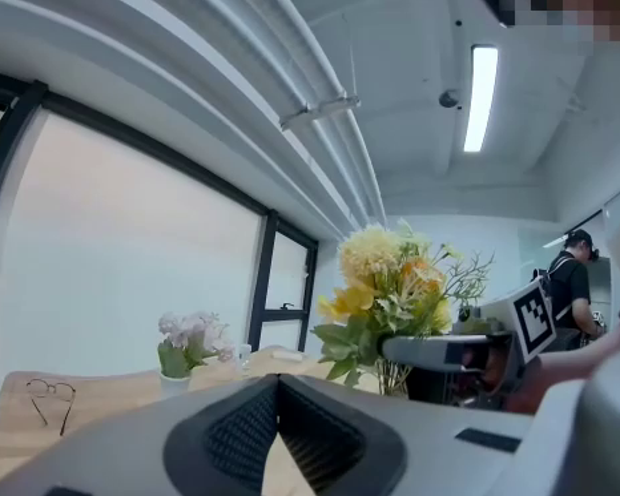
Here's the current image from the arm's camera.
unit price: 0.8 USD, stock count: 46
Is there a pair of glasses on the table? Yes, there is.
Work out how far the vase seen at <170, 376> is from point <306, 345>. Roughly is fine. Roughly 2226 millimeters in a straight line.
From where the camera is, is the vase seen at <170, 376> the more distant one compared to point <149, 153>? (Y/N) N
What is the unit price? 0.8 USD
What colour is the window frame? The window frame is black.
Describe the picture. A wide-angle gripper view shows a wooden table with glasses and flowers beside large windows, with a person in dark clothes standing in the background.
